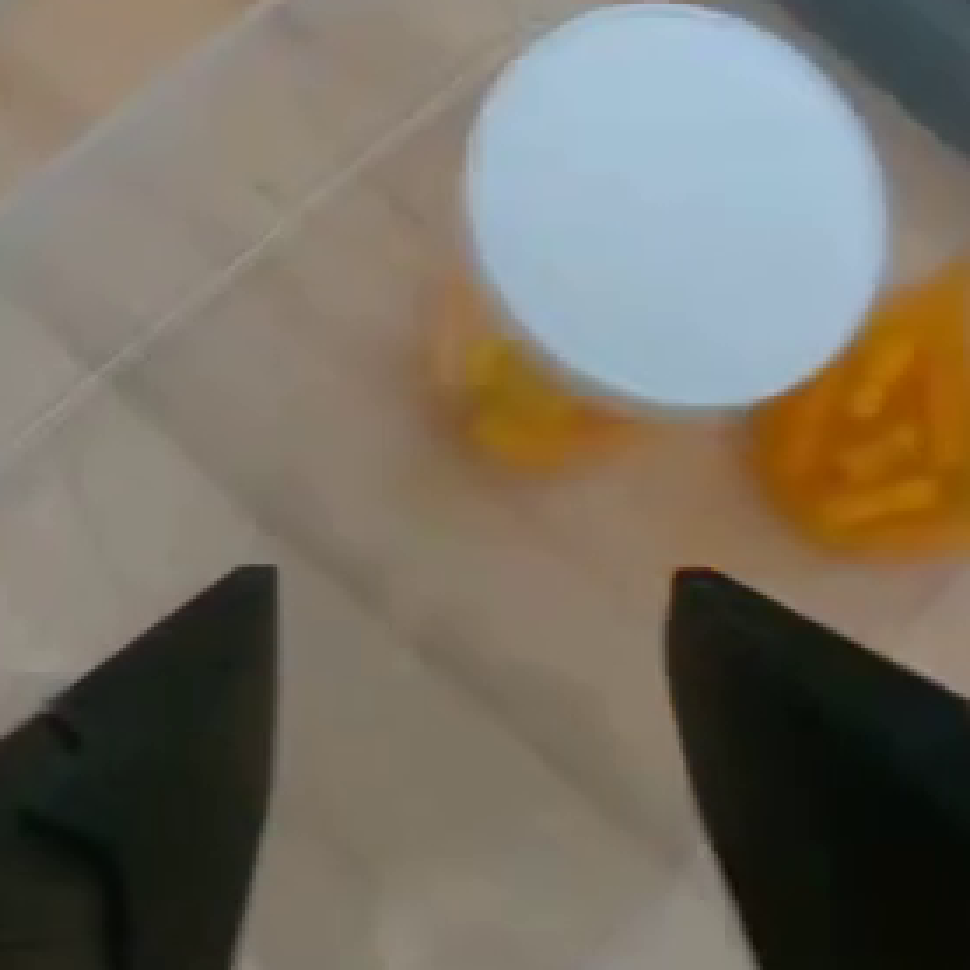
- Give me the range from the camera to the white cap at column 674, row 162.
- 12.1 cm
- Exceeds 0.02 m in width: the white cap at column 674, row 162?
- yes
